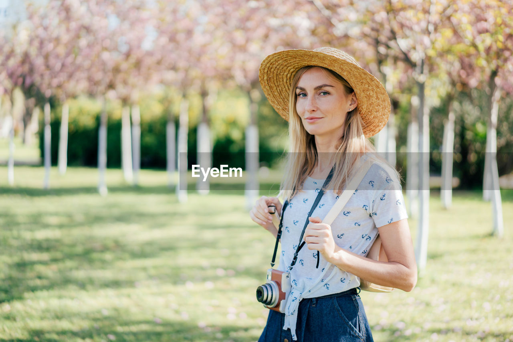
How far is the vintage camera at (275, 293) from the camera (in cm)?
169.9
